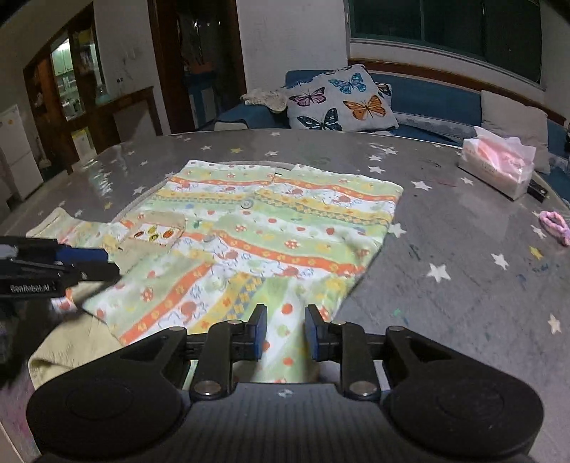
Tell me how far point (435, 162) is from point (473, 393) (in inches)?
17.58

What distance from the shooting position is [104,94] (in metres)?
1.923

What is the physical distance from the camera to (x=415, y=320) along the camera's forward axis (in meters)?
0.182

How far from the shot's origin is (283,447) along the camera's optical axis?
0.039m

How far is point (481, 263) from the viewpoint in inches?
8.49

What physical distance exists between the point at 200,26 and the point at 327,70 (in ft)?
9.064

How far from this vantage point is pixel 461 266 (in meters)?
0.217

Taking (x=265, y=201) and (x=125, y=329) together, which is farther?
(x=265, y=201)

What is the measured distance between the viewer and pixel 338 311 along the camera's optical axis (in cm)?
19.7

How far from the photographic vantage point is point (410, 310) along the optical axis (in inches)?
7.47

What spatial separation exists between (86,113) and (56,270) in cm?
223.4

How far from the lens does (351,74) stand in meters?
1.337

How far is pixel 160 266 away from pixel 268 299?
4.53 inches

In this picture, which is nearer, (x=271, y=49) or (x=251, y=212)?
(x=251, y=212)

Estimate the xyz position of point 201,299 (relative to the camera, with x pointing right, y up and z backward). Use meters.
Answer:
(-0.068, -0.043, -0.207)

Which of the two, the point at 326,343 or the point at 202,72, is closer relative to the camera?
the point at 326,343

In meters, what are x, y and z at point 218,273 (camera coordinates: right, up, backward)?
(-0.057, -0.023, -0.223)
